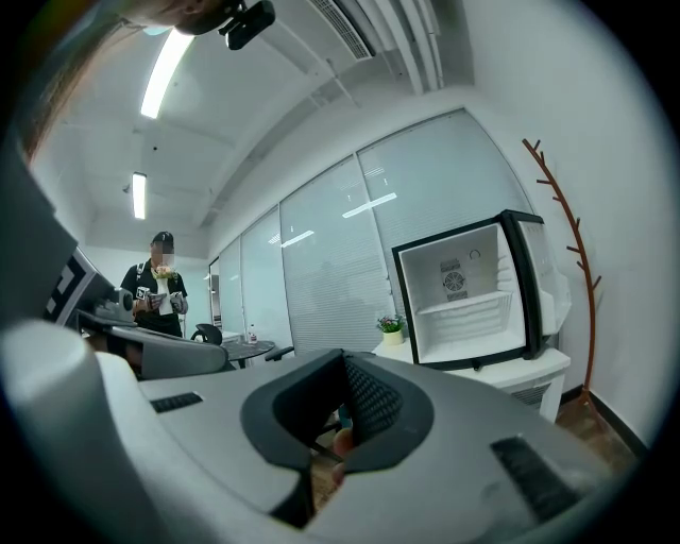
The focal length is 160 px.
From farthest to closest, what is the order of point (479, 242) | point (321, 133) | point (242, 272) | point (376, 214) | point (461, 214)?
1. point (242, 272)
2. point (321, 133)
3. point (376, 214)
4. point (461, 214)
5. point (479, 242)

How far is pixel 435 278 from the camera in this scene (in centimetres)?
65.8

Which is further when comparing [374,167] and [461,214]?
[374,167]

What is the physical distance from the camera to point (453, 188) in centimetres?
85.4

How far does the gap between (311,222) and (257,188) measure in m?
1.477

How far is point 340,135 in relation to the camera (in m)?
1.386

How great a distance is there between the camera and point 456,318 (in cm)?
59.1

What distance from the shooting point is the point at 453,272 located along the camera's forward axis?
0.615m

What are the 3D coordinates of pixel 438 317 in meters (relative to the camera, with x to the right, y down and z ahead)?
(0.436, 0.218, 0.634)

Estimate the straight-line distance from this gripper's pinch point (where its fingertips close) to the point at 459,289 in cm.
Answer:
71.2

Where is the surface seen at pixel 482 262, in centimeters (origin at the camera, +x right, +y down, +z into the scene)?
(60.4, -2.4, 54.7)

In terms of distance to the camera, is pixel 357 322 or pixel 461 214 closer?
pixel 461 214

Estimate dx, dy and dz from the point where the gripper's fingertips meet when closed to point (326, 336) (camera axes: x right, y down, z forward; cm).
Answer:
(-11.5, 52.8, 119.5)

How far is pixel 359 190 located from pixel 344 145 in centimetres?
60.4

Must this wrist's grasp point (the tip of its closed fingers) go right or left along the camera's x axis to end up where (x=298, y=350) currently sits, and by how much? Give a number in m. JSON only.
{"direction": "left", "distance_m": 0.424}

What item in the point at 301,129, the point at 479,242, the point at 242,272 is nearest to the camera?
the point at 479,242

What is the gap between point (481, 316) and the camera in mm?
531

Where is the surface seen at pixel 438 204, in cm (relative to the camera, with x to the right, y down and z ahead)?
(63.6, -41.9, 90.8)

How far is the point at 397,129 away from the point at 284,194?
1.404 m

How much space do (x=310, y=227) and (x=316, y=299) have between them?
675 millimetres

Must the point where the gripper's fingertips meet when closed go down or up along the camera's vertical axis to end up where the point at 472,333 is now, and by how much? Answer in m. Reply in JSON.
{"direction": "down", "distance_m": 0.223}

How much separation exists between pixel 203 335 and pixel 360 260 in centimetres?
110.6

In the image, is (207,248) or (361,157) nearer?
(361,157)

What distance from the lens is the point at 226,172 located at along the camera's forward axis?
214.2 cm

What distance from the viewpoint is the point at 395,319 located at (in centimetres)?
92.1

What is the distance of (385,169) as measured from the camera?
112.5 centimetres

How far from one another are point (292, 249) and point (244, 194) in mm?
1823
